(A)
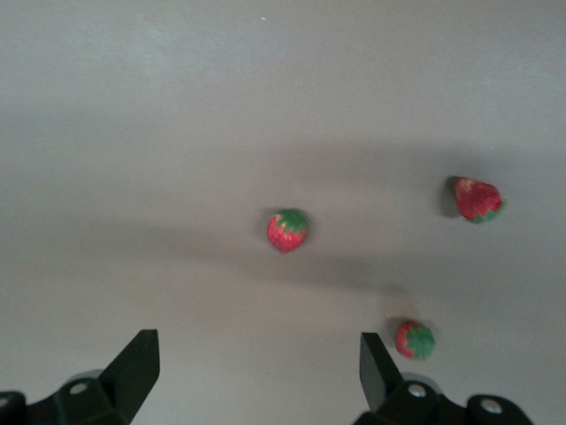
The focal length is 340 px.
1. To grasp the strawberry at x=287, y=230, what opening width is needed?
My estimate is 3 cm.
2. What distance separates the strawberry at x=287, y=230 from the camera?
That's 26 cm.
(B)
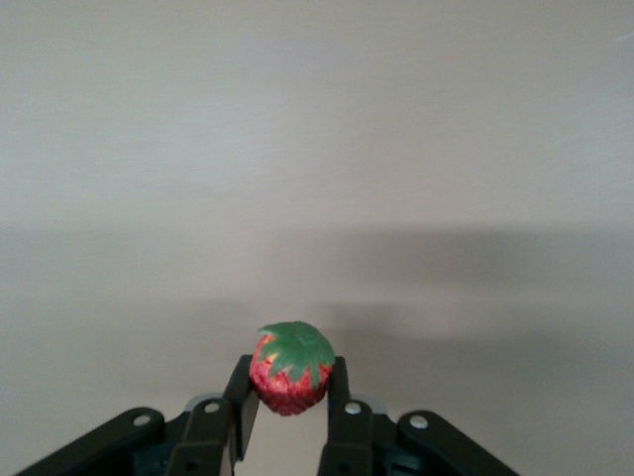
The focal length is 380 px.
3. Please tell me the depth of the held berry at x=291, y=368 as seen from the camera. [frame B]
I'd estimate 13 cm.
